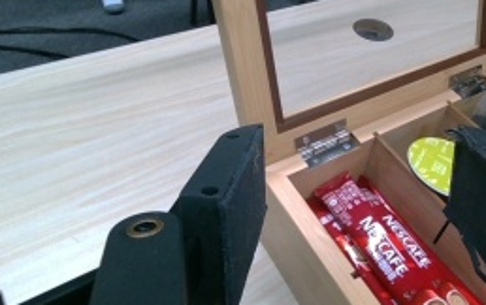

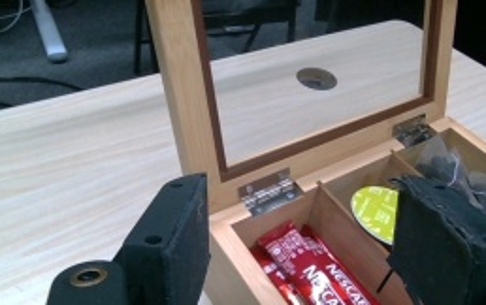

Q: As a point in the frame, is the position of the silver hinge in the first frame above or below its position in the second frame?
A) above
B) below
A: A
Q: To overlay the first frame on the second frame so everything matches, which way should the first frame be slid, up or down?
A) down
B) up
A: A
